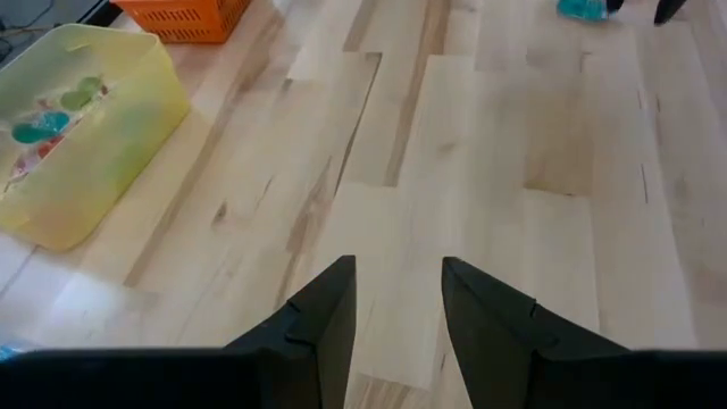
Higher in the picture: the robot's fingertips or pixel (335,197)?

Pixel (335,197)

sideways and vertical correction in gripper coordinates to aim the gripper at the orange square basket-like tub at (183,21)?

201 millimeters left, then 109 millimeters up

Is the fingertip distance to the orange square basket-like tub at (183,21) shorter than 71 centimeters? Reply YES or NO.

YES

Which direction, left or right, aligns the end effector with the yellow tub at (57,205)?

Left

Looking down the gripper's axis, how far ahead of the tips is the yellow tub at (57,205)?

143 millimeters

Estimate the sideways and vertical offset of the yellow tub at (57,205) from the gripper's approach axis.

227 millimeters left, then 29 millimeters down

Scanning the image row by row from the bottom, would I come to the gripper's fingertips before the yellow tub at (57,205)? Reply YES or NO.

YES

